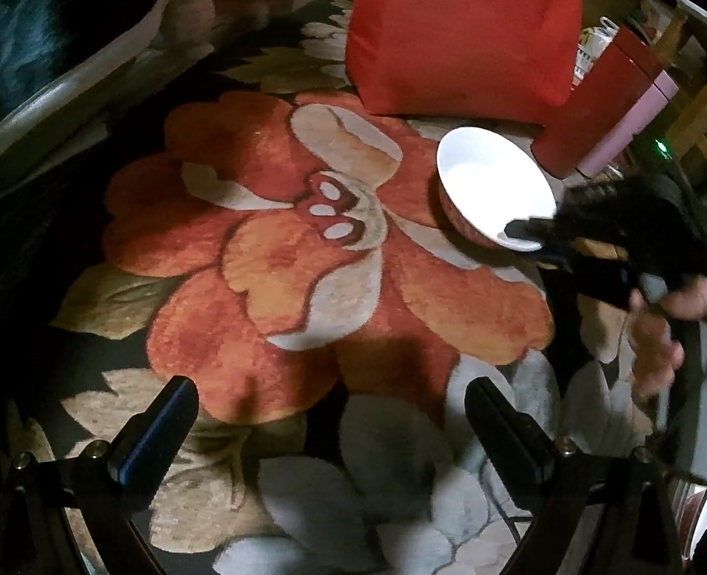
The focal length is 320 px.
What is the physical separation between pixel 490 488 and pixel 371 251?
198mm

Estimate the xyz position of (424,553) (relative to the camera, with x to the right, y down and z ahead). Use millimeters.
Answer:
(51, 178, 158)

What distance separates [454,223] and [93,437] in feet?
0.98

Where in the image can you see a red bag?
(462, 23)

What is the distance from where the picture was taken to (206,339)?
0.18 meters

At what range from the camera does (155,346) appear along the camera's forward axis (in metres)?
0.17

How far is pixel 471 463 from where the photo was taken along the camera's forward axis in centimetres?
19.0

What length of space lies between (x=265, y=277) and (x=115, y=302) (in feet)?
0.35

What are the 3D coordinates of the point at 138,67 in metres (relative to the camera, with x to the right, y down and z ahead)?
(-0.241, -0.254, 0.242)

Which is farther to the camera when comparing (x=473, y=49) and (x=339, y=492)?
(x=473, y=49)

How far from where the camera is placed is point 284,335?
0.20 m

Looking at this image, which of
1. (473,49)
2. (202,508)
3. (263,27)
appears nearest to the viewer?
(202,508)

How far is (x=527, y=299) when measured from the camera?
0.25 m

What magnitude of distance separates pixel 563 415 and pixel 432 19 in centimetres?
34.6

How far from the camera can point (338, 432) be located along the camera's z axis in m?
0.18

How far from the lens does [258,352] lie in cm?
18.8

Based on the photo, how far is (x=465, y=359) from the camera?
0.711ft

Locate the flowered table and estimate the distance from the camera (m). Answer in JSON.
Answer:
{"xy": [284, 264], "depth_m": 0.213}

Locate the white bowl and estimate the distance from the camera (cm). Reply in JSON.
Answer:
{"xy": [496, 185], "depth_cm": 26.0}

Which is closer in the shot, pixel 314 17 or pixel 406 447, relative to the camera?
pixel 406 447
